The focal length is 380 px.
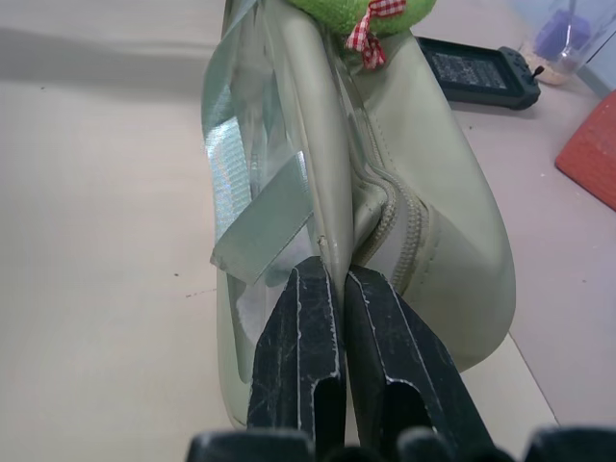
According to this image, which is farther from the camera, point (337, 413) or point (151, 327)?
point (151, 327)

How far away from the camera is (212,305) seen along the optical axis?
0.777 feet

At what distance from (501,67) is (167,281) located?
0.488m

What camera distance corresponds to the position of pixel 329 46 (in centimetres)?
13.0

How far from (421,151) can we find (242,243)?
0.073m

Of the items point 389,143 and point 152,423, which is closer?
point 389,143

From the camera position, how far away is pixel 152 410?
19.6 cm

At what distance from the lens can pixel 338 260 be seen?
0.289 feet

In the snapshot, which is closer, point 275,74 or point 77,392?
point 275,74

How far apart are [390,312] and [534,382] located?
253 millimetres

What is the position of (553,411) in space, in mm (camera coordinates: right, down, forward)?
(166, 120, 251)

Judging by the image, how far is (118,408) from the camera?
193 millimetres

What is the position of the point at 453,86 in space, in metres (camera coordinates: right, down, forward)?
(0.173, -0.168, 0.439)

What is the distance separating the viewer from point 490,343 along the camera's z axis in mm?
129

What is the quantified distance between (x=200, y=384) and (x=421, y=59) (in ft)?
0.631

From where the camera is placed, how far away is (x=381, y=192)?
104 millimetres

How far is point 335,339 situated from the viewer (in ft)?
0.214

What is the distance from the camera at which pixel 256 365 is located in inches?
2.55

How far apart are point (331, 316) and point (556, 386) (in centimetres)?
27.3

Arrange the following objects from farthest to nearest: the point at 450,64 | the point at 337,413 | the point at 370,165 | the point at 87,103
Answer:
1. the point at 450,64
2. the point at 87,103
3. the point at 370,165
4. the point at 337,413

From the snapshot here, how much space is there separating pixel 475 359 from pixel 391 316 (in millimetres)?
82

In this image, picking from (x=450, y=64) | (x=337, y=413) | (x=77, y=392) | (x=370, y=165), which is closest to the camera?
(x=337, y=413)

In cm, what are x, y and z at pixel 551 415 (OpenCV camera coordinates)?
(16.3, 12.2, 25.0)
